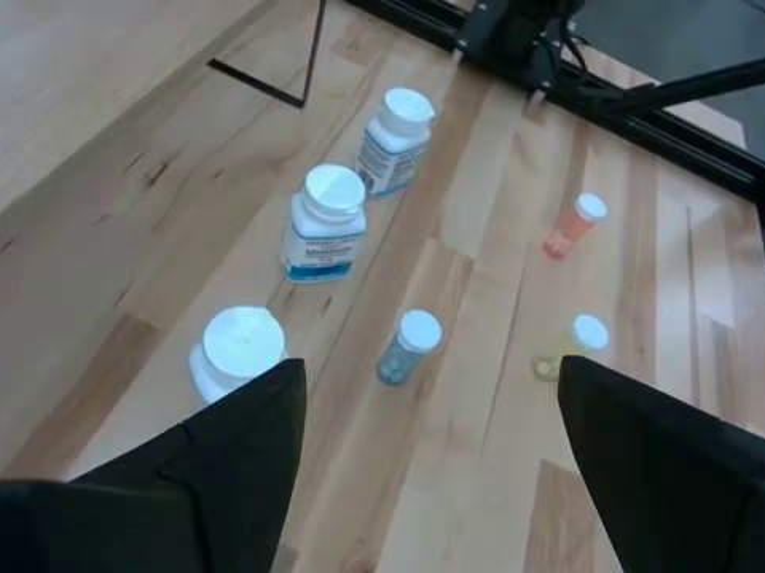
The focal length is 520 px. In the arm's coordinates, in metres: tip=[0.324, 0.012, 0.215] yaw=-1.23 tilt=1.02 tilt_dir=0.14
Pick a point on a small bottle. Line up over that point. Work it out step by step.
Small bottle: at (325, 229)
Where the gripper would land: (279, 559)
Error right in the image ≈ -0.002 m
Error up in the image ≈ 0.181 m
Image right, in the arm's axes = (cos(yaw), sin(yaw)) = (cos(-1.23), sin(-1.23)) = (0.334, -0.942)
Image up, in the arm's axes = (-sin(yaw), cos(yaw)) = (0.942, 0.334)
Move = error right × image right + error up × image up = -0.002 × (0.334, -0.942) + 0.181 × (0.942, 0.334) = (0.170, 0.062) m
New position = tip + move = (0.324, 0.012) + (0.170, 0.062) = (0.494, 0.074) m
Distance to move = √(0.170² + 0.062²) = 0.181 m
Lined up before moving (within 0.02 m)? 0.181 ≥ 0.02, so no
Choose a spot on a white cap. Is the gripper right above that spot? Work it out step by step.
White cap: at (418, 323)
Where the gripper would land: (279, 559)
Error right in the image ≈ 0.061 m
Error up in the image ≈ 0.124 m
Image right, in the arm's axes = (cos(yaw), sin(yaw)) = (cos(-1.23), sin(-1.23)) = (0.334, -0.942)
Image up, in the arm's axes = (-sin(yaw), cos(yaw)) = (0.942, 0.334)
Move = error right × image right + error up × image up = 0.061 × (0.334, -0.942) + 0.124 × (0.942, 0.334) = (0.137, -0.016) m
New position = tip + move = (0.324, 0.012) + (0.137, -0.016) = (0.461, -0.004) m
Distance to move = √(0.137² + (-0.016)²) = 0.138 m
Lined up (within 0.02 m)? 0.138 ≥ 0.02, so no
